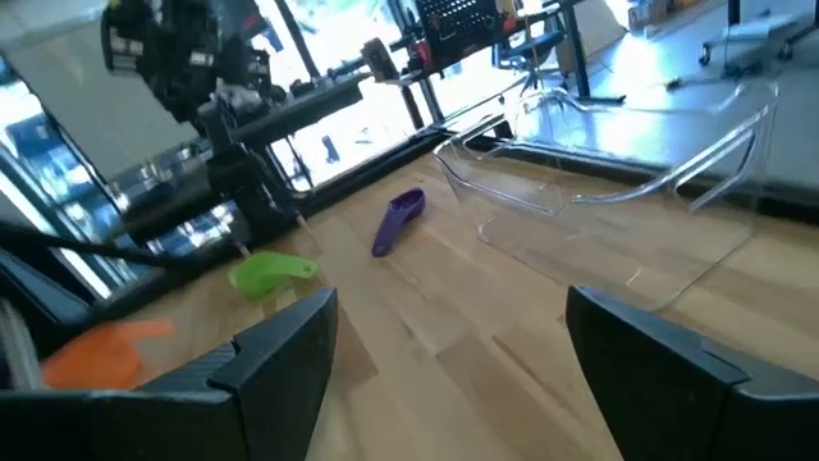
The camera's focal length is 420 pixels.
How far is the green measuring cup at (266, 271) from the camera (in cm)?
56.4
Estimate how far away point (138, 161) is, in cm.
309.7
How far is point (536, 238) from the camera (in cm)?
42.2
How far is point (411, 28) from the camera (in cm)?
264.5
